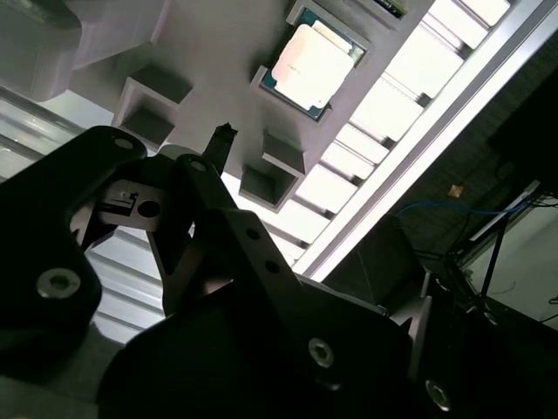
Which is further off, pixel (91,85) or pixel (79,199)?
Pixel (91,85)
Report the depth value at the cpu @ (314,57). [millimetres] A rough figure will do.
216 millimetres
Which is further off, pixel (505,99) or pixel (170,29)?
Pixel (505,99)
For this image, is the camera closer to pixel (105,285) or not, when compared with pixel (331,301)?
No
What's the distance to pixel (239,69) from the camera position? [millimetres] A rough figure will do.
234 millimetres
